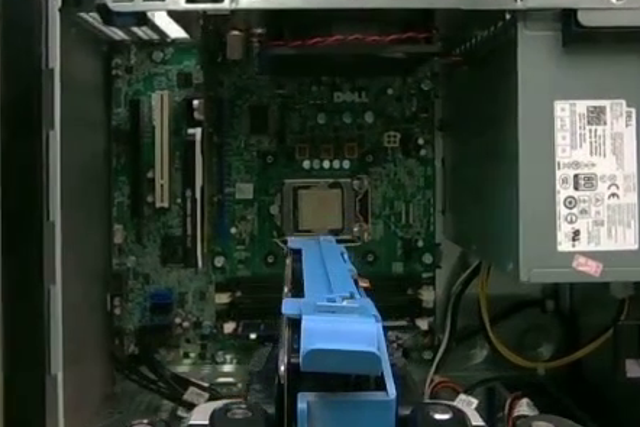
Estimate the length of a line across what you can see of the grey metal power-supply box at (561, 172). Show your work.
Actual span ≈ 13.7 cm
Edges: (561, 13), (561, 281)
Apparent span = 281 − 13 = 268 px
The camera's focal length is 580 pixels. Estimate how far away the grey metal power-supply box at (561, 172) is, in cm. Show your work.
Distance = focal length × actual span ÷ apparent span = 580 × 13.7 ÷ 268 = 29.6 cm
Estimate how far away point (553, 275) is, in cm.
29.2
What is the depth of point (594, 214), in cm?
29.2
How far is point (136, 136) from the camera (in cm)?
42.7
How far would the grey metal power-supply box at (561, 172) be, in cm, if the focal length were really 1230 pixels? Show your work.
Distance = focal length × actual span ÷ apparent span = 1230 × 13.7 ÷ 268 = 62.9 cm
